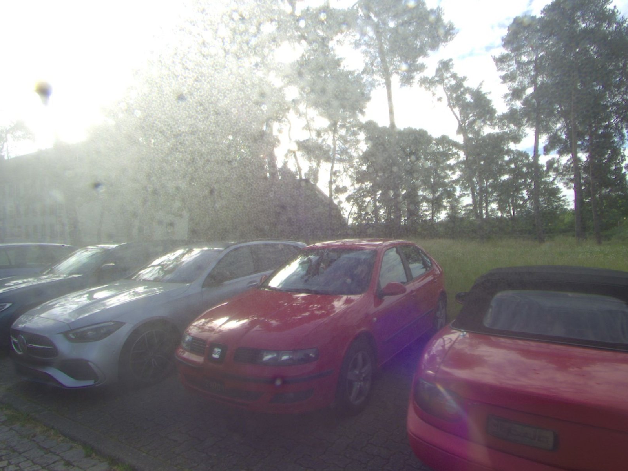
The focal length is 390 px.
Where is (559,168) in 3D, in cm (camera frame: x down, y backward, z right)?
(-788, -4569, 3008)

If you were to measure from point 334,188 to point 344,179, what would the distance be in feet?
7.30

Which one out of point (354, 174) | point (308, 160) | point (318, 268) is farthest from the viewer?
point (354, 174)

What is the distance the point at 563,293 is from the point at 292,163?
1150cm

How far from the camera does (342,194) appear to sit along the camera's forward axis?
56.6 meters

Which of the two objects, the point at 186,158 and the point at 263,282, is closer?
the point at 263,282

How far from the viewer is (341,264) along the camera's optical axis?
5.19 metres

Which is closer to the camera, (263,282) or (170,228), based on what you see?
(263,282)

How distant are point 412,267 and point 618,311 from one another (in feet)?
6.99

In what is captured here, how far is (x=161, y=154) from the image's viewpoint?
1146 centimetres

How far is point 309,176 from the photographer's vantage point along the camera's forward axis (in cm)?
1406

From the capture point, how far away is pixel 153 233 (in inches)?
2510

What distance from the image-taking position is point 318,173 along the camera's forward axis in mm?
14249

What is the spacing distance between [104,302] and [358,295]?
273 centimetres

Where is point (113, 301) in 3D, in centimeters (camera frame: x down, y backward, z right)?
(69, -430, -217)

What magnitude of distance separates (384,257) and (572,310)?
73.0 inches

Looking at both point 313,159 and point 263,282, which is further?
point 313,159

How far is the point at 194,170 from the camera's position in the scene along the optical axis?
26.7 meters

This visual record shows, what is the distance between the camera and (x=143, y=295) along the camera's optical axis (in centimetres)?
438

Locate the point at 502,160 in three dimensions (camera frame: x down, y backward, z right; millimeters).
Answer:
(-9362, -48974, 24578)

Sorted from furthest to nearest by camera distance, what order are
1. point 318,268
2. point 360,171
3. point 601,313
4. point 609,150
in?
1. point 360,171
2. point 609,150
3. point 318,268
4. point 601,313

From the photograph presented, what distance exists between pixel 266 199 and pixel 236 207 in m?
14.4

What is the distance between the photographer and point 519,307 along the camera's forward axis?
3.56m
